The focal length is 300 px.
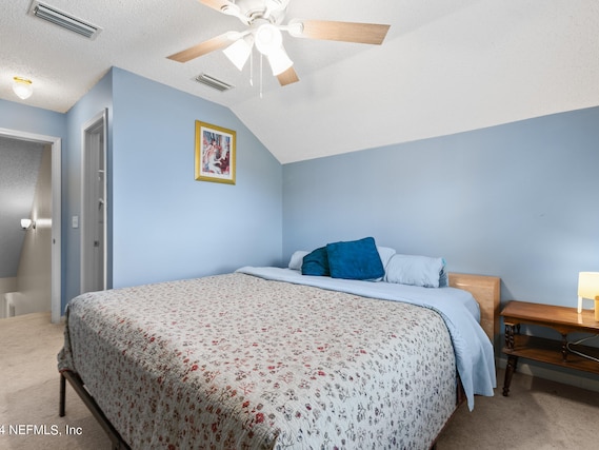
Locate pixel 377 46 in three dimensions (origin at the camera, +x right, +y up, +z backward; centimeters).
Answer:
(60, 136, -227)

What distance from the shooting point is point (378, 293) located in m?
1.93

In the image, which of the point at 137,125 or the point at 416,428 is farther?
the point at 137,125

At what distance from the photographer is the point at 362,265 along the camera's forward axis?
262 cm

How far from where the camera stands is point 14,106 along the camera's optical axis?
129 inches

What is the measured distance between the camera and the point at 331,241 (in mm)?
3589

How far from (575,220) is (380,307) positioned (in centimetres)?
170

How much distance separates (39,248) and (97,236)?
202 centimetres

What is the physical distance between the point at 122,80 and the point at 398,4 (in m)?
2.31

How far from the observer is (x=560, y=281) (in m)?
2.21

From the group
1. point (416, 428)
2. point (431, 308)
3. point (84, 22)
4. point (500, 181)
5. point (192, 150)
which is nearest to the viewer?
point (416, 428)

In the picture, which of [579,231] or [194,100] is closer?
[579,231]

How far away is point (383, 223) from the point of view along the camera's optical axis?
10.4 ft

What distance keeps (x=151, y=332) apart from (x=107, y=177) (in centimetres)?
188

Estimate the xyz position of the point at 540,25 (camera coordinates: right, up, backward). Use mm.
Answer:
(1488, 1226, -1819)

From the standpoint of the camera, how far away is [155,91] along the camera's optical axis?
283 cm

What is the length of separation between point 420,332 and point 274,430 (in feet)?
3.10

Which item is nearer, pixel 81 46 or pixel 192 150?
pixel 81 46

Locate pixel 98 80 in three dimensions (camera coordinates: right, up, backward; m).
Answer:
(-1.90, 1.36, -2.85)

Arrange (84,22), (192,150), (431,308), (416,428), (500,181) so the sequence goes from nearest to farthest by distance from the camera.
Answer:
(416,428)
(431,308)
(84,22)
(500,181)
(192,150)

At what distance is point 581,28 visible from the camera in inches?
69.0

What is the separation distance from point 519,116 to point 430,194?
0.91 m

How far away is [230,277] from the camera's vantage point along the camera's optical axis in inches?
106
